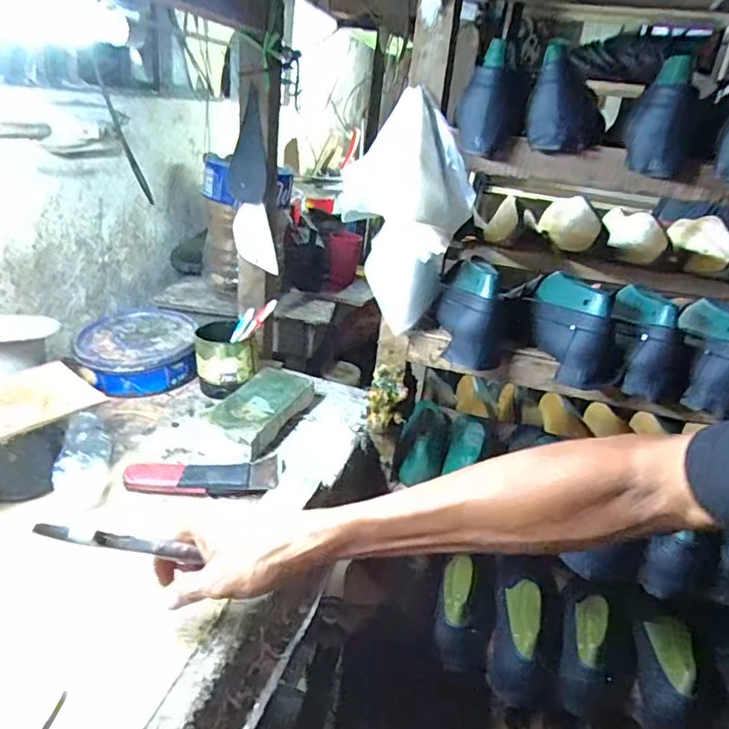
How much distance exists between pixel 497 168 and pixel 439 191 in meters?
0.07

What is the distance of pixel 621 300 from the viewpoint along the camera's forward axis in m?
0.70

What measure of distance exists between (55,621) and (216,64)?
1.30 m

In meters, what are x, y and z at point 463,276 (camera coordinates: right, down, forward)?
(0.130, -0.116, 0.729)

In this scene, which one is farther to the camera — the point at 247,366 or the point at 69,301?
the point at 69,301

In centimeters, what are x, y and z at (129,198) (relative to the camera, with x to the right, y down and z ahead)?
(-47.3, -33.5, 111.5)

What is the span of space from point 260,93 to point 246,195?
146 millimetres

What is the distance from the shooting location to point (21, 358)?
71.4cm

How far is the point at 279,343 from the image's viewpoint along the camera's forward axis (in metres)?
1.15

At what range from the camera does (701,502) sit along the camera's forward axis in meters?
0.34

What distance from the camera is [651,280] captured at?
92.8 cm

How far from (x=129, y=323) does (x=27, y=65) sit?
426 mm

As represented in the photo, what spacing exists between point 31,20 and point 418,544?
97.8cm

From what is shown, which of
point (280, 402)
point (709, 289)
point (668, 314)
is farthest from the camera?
point (709, 289)

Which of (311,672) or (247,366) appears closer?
(247,366)

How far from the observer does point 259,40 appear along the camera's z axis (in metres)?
0.78

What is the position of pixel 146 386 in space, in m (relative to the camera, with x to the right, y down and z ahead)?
(-0.327, 0.033, 0.828)

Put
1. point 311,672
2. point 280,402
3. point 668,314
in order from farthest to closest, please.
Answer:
point 311,672
point 280,402
point 668,314

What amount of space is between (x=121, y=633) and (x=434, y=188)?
545mm

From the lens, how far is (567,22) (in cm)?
189.5

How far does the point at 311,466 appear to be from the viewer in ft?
2.29

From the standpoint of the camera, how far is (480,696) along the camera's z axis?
103.4cm

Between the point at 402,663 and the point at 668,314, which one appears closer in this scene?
the point at 668,314
